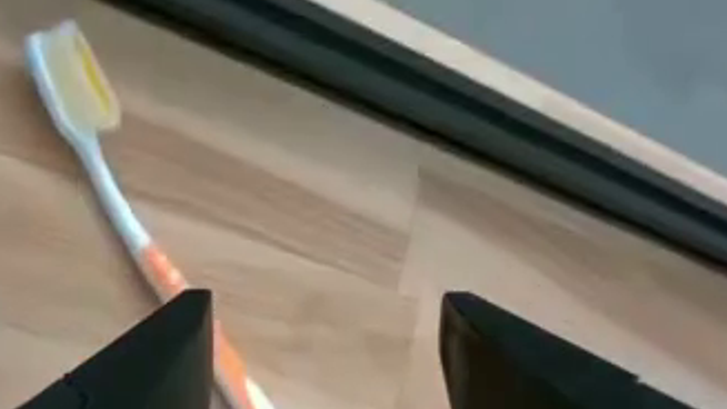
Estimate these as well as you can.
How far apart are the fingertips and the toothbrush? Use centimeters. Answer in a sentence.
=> It's 11.9 centimetres.
